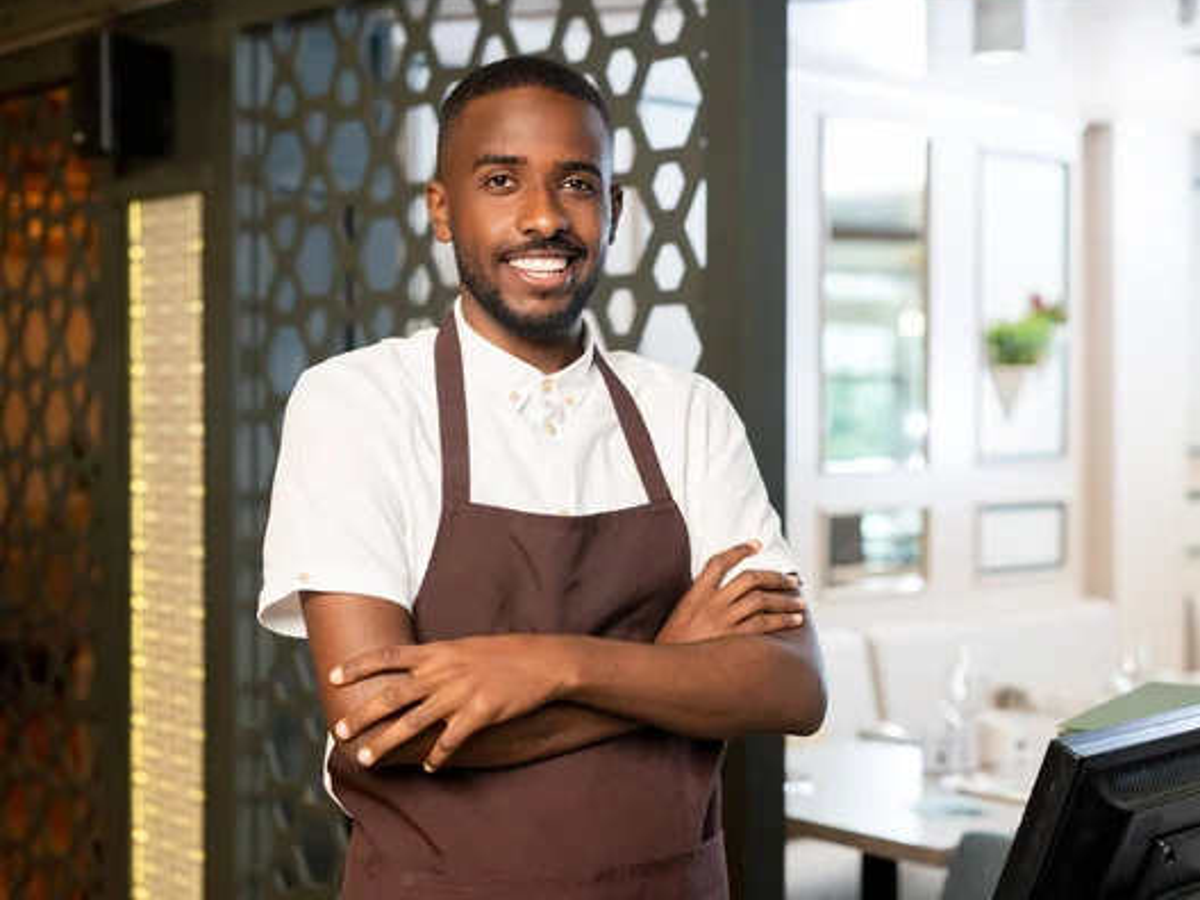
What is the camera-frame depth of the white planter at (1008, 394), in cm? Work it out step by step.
Edges: (1009, 364), (1009, 418)
Actual size across the view ≈ 20.8 cm
Size in pixels = 418 - 364 = 54 px
Focal length ≈ 1890 px
Distance from the camera = focal length × actual size / size in pixels = 1890 × 20.8 / 54 = 728.0 cm
